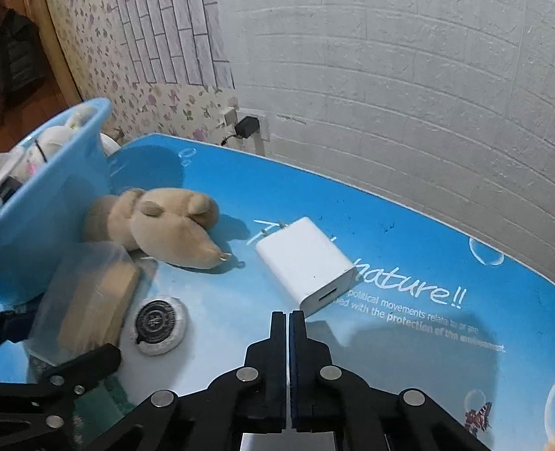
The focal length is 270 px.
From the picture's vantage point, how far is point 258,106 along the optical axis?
28.54 inches

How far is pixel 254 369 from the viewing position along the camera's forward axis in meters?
0.075

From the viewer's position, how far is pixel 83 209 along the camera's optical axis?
0.175 metres

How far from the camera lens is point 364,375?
124 millimetres

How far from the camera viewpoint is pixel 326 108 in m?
0.604

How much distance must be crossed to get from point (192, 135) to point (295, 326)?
42.16 inches

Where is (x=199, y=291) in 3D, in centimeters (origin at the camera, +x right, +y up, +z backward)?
(-5.2, -4.3, -17.2)

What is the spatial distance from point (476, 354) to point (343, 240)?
0.398 feet

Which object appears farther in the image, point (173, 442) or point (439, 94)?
point (439, 94)

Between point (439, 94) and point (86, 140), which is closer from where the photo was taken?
point (86, 140)

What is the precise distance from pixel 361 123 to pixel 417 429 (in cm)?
61.9

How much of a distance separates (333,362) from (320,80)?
23.39 inches

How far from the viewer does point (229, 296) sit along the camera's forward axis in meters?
0.167

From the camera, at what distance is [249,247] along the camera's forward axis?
0.630 feet

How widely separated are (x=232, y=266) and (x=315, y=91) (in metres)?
0.546

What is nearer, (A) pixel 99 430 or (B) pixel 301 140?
(A) pixel 99 430

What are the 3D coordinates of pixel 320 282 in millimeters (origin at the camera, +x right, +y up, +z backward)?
(23, -30, -141)

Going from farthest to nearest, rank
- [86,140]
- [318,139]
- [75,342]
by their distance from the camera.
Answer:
[318,139] > [86,140] > [75,342]

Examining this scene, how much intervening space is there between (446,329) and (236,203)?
184mm

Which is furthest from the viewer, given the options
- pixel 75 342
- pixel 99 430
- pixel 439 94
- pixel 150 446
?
pixel 439 94

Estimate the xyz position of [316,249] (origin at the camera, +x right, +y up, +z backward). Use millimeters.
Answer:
(22, -13, -154)

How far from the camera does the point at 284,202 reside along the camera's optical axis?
0.721ft

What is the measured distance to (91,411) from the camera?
0.376ft
